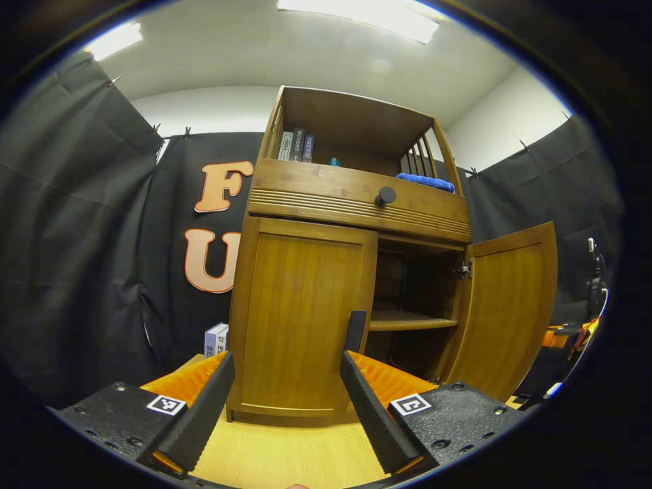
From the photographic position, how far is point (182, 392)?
7.0cm

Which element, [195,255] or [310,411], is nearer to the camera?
[310,411]

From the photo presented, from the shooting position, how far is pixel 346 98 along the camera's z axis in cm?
64.0

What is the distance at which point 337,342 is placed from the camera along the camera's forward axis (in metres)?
0.434

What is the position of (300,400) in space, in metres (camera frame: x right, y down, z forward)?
(-0.041, 0.428, 0.398)

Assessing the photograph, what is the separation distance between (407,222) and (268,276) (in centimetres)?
33.7

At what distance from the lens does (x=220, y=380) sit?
10.2 centimetres

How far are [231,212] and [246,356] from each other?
2.540ft

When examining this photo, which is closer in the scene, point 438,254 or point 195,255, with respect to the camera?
point 438,254

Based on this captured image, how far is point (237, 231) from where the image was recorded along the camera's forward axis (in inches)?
37.27

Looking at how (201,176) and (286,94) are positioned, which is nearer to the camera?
(286,94)

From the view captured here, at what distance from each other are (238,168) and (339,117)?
1.904 feet

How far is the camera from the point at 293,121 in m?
0.777

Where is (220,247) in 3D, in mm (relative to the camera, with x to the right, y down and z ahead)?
(-484, 15, 916)

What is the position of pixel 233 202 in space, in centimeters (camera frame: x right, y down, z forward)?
(-43.9, -23.6, 95.7)

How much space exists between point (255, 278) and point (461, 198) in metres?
0.593

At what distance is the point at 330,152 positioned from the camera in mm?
910

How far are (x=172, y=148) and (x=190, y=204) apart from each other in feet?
1.396

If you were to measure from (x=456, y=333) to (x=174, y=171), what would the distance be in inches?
55.43

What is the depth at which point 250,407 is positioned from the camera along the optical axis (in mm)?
361

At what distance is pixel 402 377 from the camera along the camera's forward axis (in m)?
0.106

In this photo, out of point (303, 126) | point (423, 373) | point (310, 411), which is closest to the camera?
point (310, 411)

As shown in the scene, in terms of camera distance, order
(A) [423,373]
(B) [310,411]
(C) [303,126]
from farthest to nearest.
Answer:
1. (C) [303,126]
2. (A) [423,373]
3. (B) [310,411]
